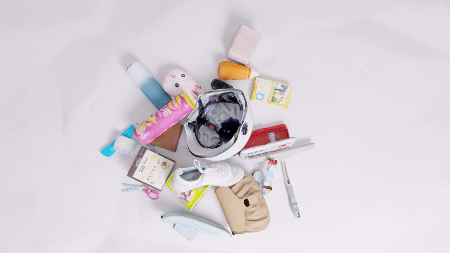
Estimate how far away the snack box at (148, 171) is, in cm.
107.6
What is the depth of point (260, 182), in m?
1.116
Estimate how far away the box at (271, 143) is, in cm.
111.7
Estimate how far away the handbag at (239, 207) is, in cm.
108.4
